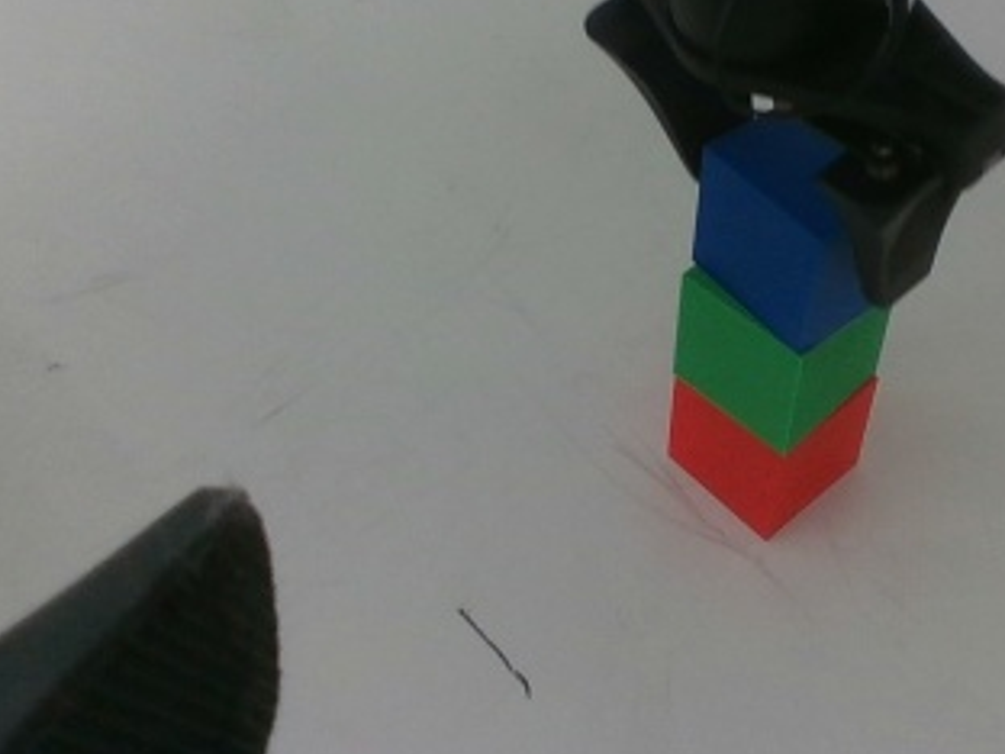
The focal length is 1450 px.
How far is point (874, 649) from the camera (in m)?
0.489
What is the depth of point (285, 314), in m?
0.571
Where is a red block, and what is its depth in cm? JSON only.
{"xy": [761, 484], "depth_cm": 49.6}
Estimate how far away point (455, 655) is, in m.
0.476
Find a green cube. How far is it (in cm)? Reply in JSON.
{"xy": [777, 388], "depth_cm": 45.8}
